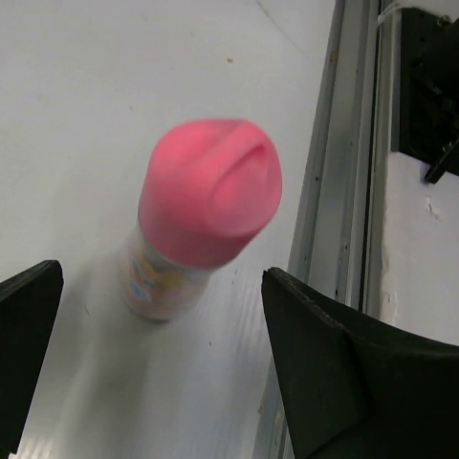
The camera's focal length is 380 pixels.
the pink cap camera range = 10.4 centimeters.
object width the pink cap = 4.2 centimeters.
